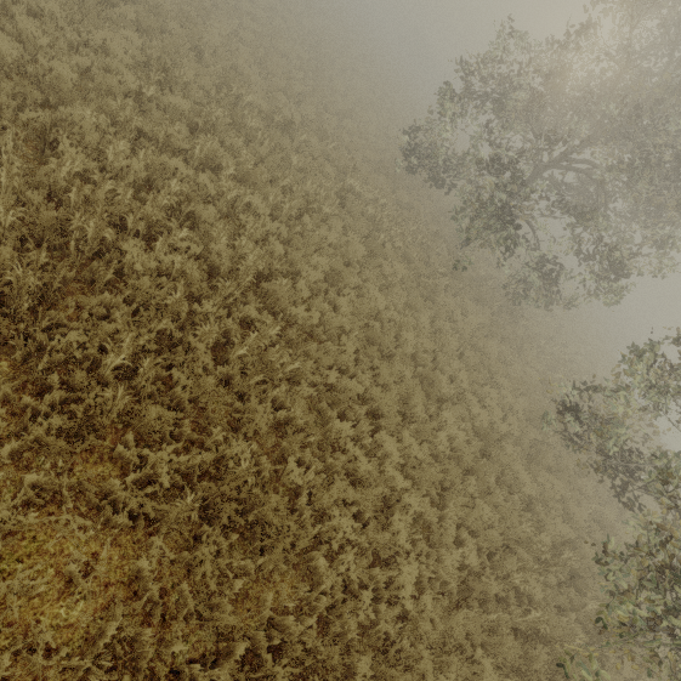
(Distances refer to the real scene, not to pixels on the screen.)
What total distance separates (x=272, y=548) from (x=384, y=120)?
24.0m

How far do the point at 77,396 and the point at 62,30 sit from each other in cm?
826

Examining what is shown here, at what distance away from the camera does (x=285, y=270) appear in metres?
8.98

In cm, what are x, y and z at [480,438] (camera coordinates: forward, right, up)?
(1047, 372, -263)

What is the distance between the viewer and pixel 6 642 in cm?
341

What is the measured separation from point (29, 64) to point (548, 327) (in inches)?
885

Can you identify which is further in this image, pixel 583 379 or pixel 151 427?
pixel 583 379

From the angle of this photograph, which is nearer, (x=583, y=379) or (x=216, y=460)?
(x=216, y=460)

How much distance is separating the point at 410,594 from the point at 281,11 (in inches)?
1044

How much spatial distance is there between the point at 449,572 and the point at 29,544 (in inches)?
255

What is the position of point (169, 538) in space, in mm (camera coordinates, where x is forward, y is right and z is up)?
(4520, -2016, -2328)

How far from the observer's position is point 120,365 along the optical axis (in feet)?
16.3

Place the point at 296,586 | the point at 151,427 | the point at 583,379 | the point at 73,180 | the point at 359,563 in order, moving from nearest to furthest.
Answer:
the point at 151,427 < the point at 296,586 < the point at 359,563 < the point at 73,180 < the point at 583,379

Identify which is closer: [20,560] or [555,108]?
[20,560]

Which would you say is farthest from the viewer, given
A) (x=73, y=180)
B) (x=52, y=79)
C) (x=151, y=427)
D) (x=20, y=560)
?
(x=52, y=79)

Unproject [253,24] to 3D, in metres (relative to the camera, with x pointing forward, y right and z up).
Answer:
(17.07, -3.87, 13.93)

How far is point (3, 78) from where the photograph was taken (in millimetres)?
6534

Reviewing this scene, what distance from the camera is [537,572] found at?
26.3ft

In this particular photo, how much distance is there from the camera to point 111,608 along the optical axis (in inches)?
155

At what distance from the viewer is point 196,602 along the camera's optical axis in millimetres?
4255

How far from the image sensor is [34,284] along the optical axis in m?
4.59

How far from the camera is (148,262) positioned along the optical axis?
19.8 feet

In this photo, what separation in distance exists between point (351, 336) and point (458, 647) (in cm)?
601
